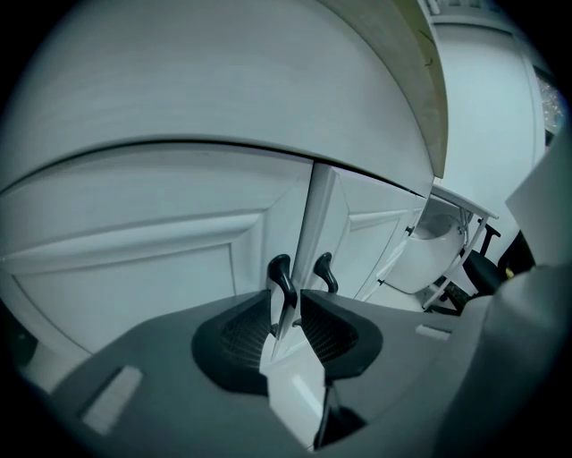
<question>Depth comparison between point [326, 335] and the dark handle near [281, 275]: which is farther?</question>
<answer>The dark handle near [281, 275]</answer>
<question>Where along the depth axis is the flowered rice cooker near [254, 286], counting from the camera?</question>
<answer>Flowered rice cooker not visible</answer>
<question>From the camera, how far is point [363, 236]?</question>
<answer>13.6 centimetres</answer>
